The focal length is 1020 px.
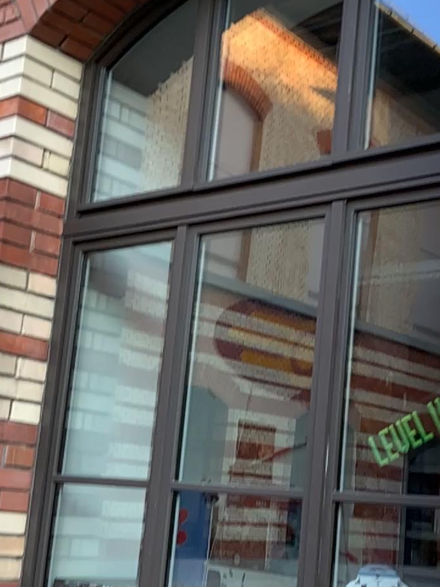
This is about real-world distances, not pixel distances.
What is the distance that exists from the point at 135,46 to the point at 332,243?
4.47ft

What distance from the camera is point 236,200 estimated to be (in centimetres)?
298

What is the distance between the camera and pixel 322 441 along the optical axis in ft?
8.40

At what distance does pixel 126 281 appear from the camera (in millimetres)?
3652

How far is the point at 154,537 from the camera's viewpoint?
2925 mm

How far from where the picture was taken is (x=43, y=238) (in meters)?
3.35

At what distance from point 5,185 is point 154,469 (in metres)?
1.13

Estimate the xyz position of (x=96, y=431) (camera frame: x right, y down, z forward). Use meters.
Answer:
(-0.43, 0.48, 3.57)

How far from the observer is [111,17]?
11.5 feet

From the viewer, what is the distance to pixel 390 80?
4.75 metres

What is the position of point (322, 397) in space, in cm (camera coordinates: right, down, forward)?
(26, 26, 256)

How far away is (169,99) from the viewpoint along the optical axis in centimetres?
392

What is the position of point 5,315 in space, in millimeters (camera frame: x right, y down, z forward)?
(-691, 74, 3358)

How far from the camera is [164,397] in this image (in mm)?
3020
